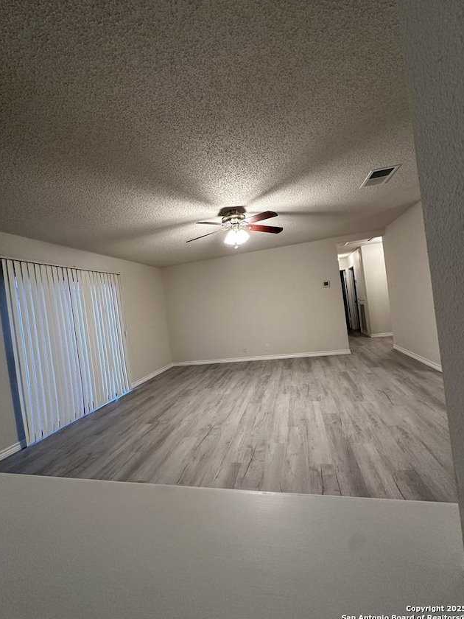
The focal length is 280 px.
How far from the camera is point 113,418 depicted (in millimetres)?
3703

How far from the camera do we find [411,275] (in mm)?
4489

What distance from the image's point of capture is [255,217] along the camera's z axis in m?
3.06

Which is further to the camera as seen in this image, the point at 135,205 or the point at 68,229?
the point at 68,229

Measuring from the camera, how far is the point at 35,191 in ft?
7.50

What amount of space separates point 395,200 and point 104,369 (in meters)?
4.94

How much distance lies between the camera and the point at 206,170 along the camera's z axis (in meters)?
2.27

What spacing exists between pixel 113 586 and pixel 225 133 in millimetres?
2102

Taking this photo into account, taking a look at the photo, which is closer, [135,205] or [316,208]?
[135,205]

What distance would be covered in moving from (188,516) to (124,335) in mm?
4751

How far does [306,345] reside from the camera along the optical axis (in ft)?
19.9

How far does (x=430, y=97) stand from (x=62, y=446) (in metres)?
3.81

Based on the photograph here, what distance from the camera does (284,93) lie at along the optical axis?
151 centimetres

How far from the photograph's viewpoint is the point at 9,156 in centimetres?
177

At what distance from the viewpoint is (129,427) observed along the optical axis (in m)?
3.28

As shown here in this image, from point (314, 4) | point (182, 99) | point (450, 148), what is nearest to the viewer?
point (450, 148)

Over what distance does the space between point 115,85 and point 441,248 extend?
1.60 m

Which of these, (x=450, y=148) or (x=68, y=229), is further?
(x=68, y=229)

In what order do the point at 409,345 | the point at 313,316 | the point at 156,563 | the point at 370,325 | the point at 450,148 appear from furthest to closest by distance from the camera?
1. the point at 370,325
2. the point at 313,316
3. the point at 409,345
4. the point at 156,563
5. the point at 450,148

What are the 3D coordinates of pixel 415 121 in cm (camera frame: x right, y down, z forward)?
(33, -33, 49)

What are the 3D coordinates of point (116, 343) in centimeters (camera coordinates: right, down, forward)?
(-201, 58, 486)

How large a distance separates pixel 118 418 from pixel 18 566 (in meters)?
3.36

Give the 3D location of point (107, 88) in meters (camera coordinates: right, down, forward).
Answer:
(-0.60, -1.07, 1.34)
